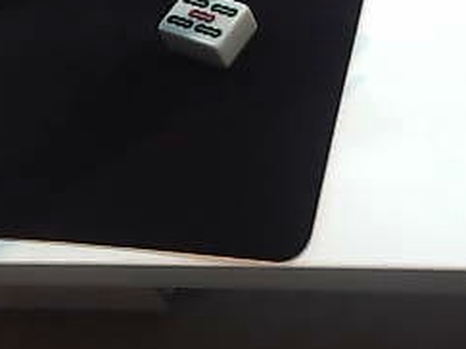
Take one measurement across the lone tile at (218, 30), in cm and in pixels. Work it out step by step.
True size ≈ 5.0 cm
Edge pixels: (167, 11), (247, 42)
Size in pixels = sqrt((247 - 167)^2 + (42 - 11)^2) = 86 px
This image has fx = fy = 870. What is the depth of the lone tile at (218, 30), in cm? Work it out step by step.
Distance = focal length * true size / size in pixels = 870 * 5.0 / 86 = 50.6 cm
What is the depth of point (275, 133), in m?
0.440
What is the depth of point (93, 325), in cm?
129.3
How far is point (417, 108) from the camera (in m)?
0.427
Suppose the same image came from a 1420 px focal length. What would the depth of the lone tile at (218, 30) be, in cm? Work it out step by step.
Distance = focal length * true size / size in pixels = 1420 * 5.0 / 86 = 82.6 cm
